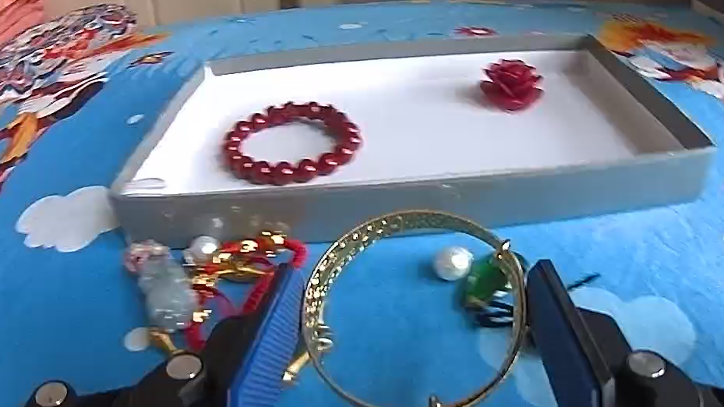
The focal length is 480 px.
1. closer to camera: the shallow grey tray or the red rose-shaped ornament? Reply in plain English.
The nearer one is the shallow grey tray.
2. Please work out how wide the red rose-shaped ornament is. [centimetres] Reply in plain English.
About 4.0 cm, judging by the image.
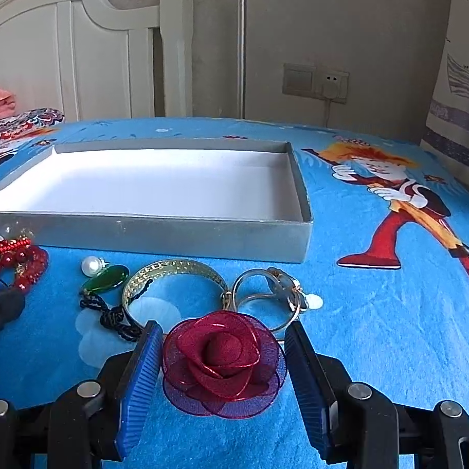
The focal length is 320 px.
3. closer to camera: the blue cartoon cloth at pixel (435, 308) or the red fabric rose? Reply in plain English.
The nearer one is the red fabric rose.
